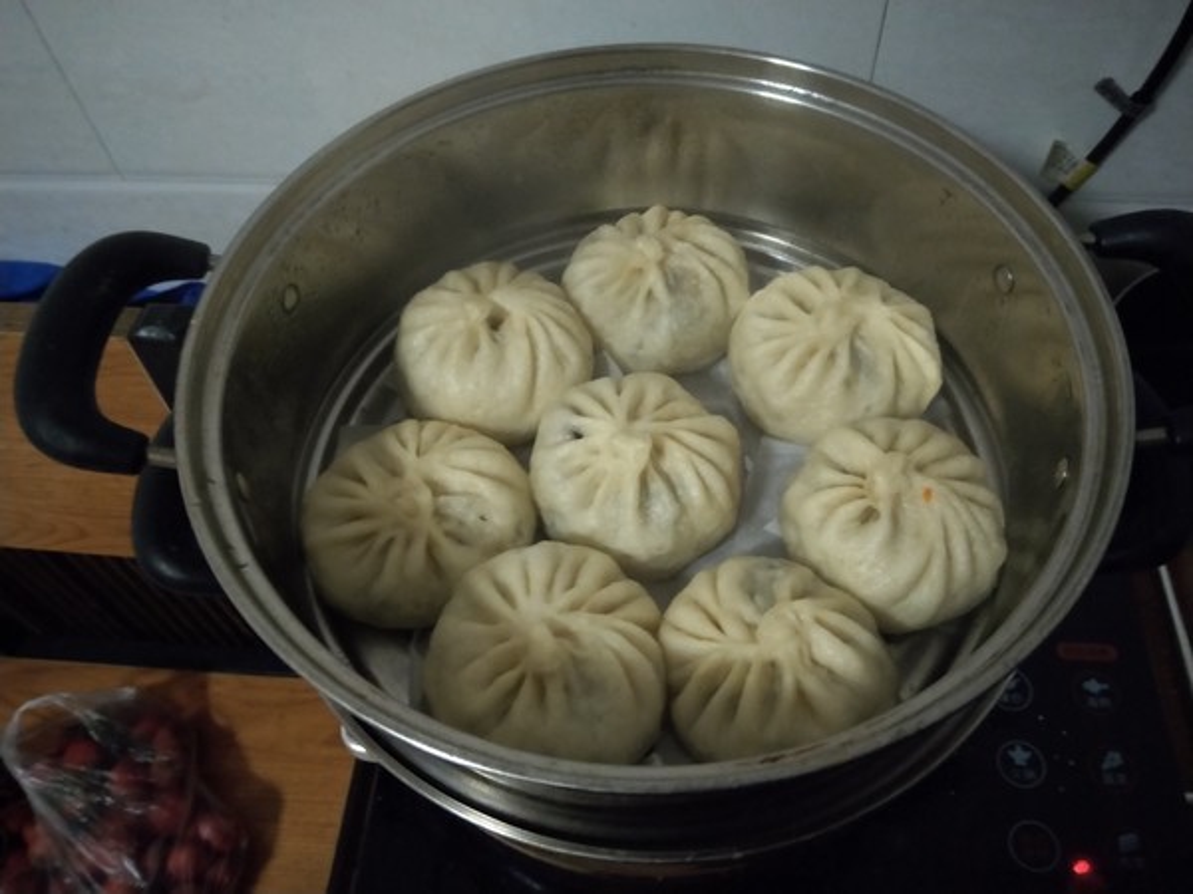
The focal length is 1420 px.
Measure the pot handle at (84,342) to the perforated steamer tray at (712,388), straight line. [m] 0.246
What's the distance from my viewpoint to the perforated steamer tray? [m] 0.579
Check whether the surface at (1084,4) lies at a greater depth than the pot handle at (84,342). yes
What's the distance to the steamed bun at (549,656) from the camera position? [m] 0.463
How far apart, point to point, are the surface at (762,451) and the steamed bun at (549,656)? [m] 0.141
